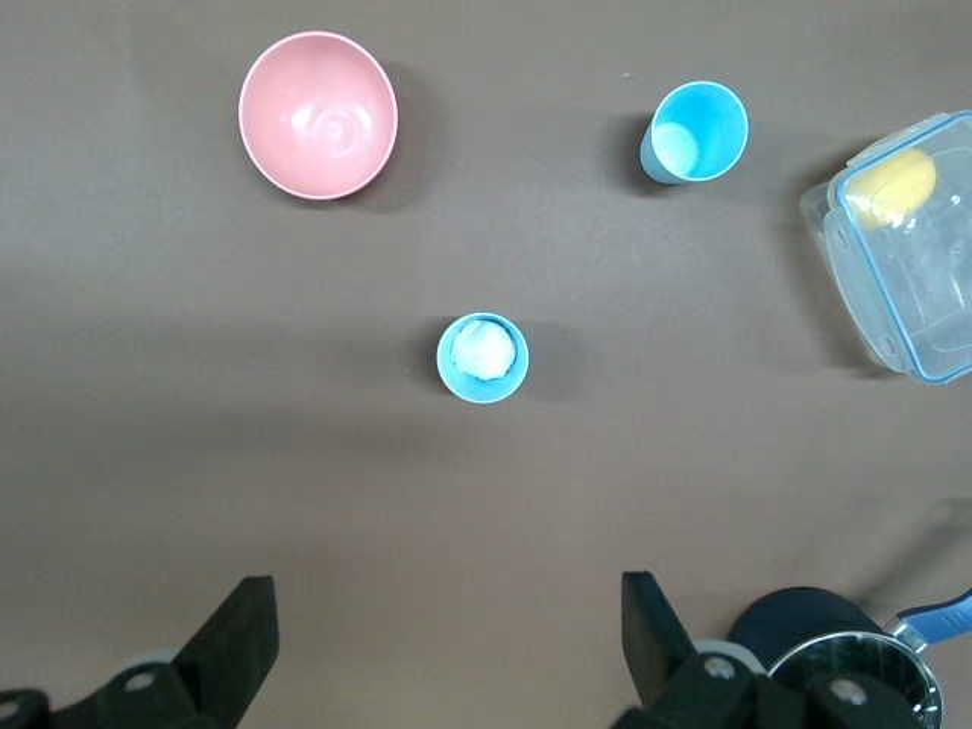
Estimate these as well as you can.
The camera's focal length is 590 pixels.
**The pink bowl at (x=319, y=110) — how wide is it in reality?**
Around 13.2 centimetres across.

